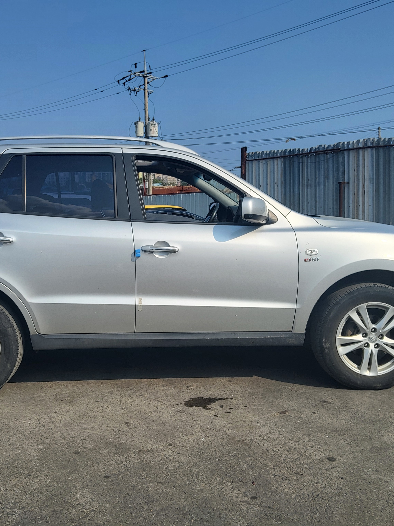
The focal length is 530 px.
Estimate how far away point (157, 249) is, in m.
3.359
